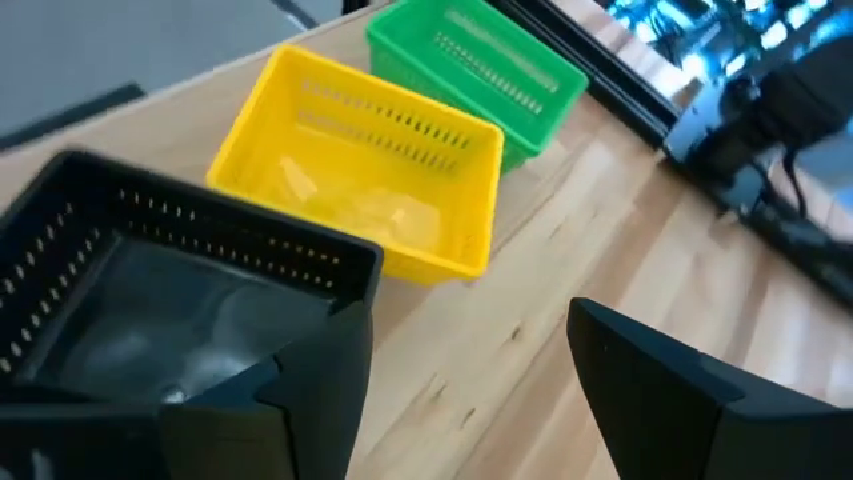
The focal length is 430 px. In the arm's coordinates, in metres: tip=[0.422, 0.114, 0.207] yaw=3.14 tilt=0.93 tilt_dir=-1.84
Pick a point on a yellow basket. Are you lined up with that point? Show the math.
Yellow basket: at (367, 167)
Where the gripper would land, going straight down: (340, 428)
Error right in the picture ≈ -0.007 m (as if seen from straight overhead; perspective puts the point's pixel right of the landing spot)
Error up in the picture ≈ 0.173 m
Picture right, in the arm's axes = (cos(yaw), sin(yaw)) = (cos(3.14), sin(3.14)) = (-1.000, 0.002)
Picture up, in the arm's axes = (-sin(yaw), cos(yaw)) = (-0.002, -1.000)
Move = error right × picture right + error up × picture up = -0.007 × (-1.000, 0.002) + 0.173 × (-0.002, -1.000) = (0.007, -0.173) m
New position = tip + move = (0.422, 0.114) + (0.007, -0.173) = (0.429, -0.059) m
Length of the move = √(0.007² + (-0.173)²) = 0.173 m
Lined up (within 0.02 m)? 0.173 ≥ 0.02, so no
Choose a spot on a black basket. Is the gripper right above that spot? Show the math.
Black basket: at (160, 287)
Where the gripper would land, going straight down: (340, 428)
Error right in the picture ≈ -0.114 m
Error up in the picture ≈ 0.061 m
Picture right, in the arm's axes = (cos(yaw), sin(yaw)) = (cos(3.14), sin(3.14)) = (-1.000, 0.002)
Picture up, in the arm's axes = (-sin(yaw), cos(yaw)) = (-0.002, -1.000)
Move = error right × picture right + error up × picture up = -0.114 × (-1.000, 0.002) + 0.061 × (-0.002, -1.000) = (0.114, -0.061) m
New position = tip + move = (0.422, 0.114) + (0.114, -0.061) = (0.536, 0.053) m
Length of the move = √(0.114² + (-0.061)²) = 0.129 m
Lined up (within 0.02 m)? 0.129 ≥ 0.02, so no
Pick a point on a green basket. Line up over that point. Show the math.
Green basket: at (473, 67)
Where the gripper would land, going straight down: (340, 428)
Error right in the picture ≈ 0.076 m
Error up in the picture ≈ 0.294 m
Picture right, in the arm's axes = (cos(yaw), sin(yaw)) = (cos(3.14), sin(3.14)) = (-1.000, 0.002)
Picture up, in the arm's axes = (-sin(yaw), cos(yaw)) = (-0.002, -1.000)
Move = error right × picture right + error up × picture up = 0.076 × (-1.000, 0.002) + 0.294 × (-0.002, -1.000) = (-0.077, -0.294) m
New position = tip + move = (0.422, 0.114) + (-0.077, -0.294) = (0.345, -0.180) m
Length of the move = √((-0.077)² + (-0.294)²) = 0.304 m
Lined up before moving (within 0.02 m)? 0.304 ≥ 0.02, so no
